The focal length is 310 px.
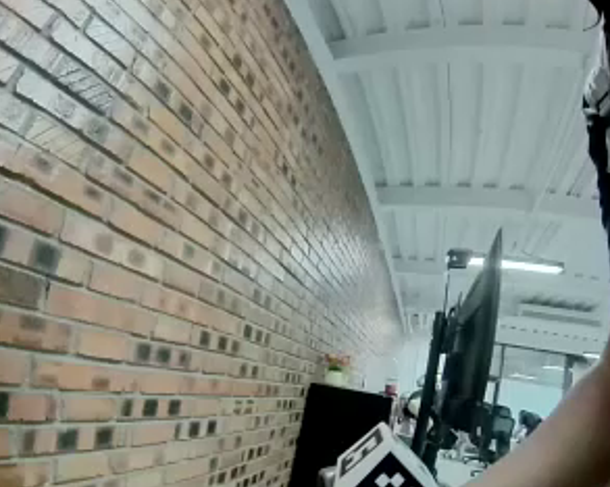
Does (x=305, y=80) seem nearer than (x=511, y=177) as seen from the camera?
Yes

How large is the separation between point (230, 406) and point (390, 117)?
7.412ft

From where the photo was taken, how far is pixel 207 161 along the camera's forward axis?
2.664ft

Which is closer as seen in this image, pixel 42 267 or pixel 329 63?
pixel 42 267

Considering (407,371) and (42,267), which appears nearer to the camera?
(42,267)

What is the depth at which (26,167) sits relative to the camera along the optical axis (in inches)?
15.53

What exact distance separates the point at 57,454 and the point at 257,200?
88.0 cm

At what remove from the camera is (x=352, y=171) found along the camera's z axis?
2.14 m

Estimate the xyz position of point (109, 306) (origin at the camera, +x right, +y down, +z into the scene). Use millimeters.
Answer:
(-366, 102, 515)

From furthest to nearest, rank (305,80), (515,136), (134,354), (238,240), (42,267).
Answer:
(515,136) > (305,80) > (238,240) > (134,354) > (42,267)

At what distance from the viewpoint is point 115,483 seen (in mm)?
449

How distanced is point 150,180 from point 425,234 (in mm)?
3508

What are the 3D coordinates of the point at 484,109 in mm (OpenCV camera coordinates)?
(1224, -976, 2135)

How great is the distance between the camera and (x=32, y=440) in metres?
0.33

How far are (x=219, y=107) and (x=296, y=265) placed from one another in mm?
685

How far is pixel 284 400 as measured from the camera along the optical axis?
1.23 m

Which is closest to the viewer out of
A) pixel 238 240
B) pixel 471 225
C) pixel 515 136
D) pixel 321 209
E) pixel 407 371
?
pixel 238 240

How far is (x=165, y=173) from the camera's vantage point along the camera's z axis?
0.68 metres

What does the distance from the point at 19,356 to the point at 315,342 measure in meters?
1.36

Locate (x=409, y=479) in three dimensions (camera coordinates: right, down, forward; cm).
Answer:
(9.0, 17.7, 19.7)

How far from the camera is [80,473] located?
15.14 inches

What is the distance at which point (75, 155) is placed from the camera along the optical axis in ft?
1.57

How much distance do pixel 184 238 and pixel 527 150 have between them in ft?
9.08
